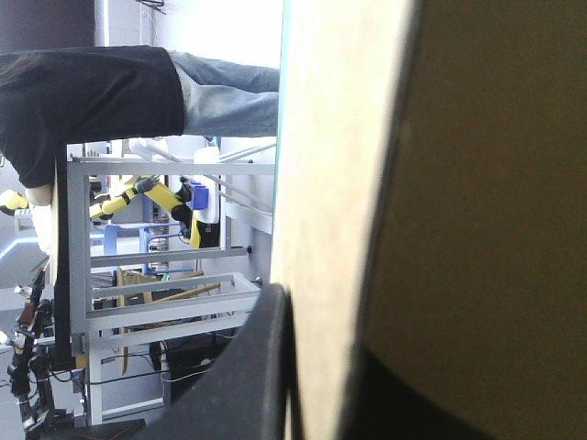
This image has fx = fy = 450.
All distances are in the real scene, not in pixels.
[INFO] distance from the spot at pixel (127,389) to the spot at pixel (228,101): 1.36 m
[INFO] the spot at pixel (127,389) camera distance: 1.90 m
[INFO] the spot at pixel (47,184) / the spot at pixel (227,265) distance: 1.66 m
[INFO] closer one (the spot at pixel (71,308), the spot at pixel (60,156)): the spot at pixel (60,156)
